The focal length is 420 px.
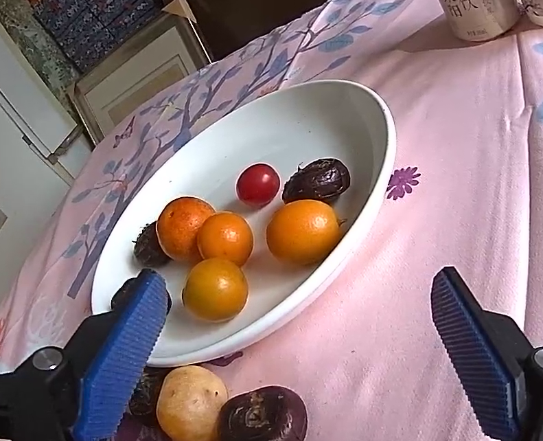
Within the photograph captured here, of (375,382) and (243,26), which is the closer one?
(375,382)

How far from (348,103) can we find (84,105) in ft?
4.784

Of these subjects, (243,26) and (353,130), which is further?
(243,26)

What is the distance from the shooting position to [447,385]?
155mm

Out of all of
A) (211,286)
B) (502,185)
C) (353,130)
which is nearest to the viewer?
(502,185)

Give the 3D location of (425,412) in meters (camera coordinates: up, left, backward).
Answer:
(-0.081, -0.061, -0.154)

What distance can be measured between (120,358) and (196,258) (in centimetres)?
20.2

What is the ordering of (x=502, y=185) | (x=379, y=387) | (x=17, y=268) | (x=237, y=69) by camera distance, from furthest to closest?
(x=17, y=268)
(x=237, y=69)
(x=502, y=185)
(x=379, y=387)

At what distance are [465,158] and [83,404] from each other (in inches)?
9.01

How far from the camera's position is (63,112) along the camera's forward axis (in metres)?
1.512

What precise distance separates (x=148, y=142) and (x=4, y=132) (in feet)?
3.601

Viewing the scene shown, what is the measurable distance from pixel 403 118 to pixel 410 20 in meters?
0.167

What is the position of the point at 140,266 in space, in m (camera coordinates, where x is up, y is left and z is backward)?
(-0.041, 0.111, -0.347)

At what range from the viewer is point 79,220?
1.775 ft

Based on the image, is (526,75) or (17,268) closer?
(526,75)

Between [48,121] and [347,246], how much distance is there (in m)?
1.596

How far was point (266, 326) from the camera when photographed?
0.625 ft

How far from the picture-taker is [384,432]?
159mm

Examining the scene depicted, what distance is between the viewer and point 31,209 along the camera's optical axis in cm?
136.4

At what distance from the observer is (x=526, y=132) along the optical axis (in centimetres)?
20.9

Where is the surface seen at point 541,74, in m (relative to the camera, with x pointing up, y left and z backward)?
(0.090, -0.176, -0.222)

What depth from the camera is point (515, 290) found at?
161mm

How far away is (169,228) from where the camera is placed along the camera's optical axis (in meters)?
0.285
